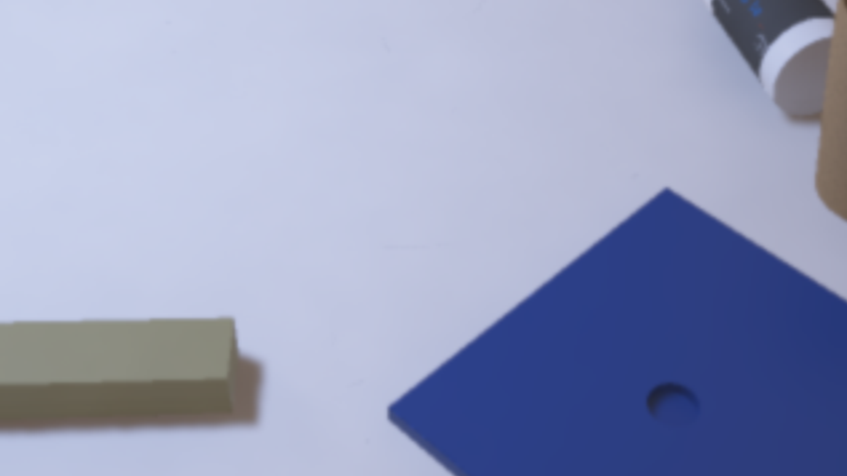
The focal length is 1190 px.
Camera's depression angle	46°
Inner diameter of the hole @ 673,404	21 mm
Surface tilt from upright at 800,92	0°
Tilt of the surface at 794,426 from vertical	90°
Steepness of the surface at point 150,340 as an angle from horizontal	0°
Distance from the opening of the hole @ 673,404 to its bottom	6 mm
